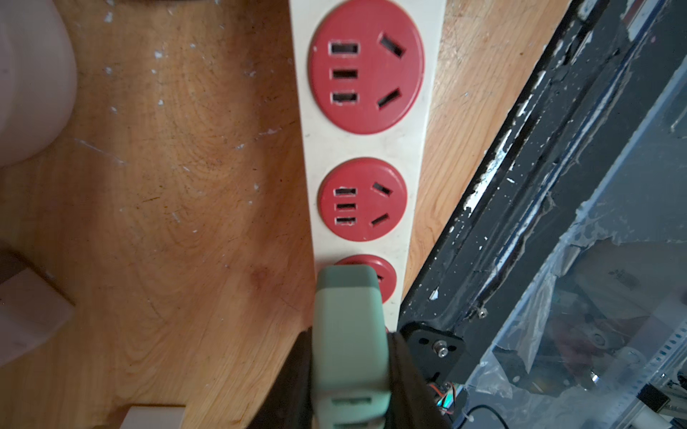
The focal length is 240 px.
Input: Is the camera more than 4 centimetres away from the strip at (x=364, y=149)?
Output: yes
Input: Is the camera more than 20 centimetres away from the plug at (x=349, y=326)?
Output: no
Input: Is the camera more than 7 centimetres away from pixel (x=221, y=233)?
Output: yes
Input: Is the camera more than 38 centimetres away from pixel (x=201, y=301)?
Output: no
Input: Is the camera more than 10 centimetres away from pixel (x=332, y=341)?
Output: no
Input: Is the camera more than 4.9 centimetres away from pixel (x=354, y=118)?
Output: yes
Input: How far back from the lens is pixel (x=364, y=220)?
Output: I'd estimate 9.5 centimetres.
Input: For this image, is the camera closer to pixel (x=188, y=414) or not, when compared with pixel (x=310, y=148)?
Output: no
